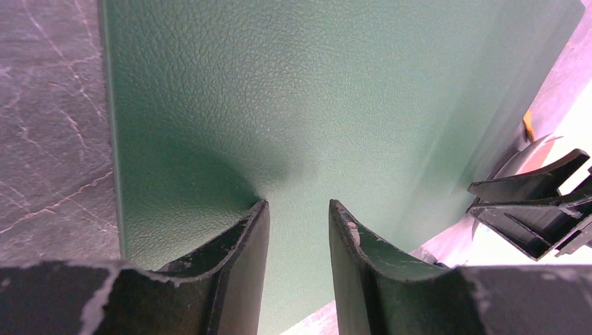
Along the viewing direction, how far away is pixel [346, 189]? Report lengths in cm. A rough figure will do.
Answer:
roughly 20 centimetres
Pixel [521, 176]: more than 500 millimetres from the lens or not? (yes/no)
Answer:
no
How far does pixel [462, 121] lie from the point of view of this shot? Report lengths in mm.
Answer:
roughly 266 millimetres
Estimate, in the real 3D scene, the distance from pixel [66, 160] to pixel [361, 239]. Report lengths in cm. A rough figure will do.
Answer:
roughly 9 centimetres
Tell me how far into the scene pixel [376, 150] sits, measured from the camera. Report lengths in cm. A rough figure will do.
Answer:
roughly 20 centimetres
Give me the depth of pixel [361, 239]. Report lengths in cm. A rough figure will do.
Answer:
roughly 9 centimetres
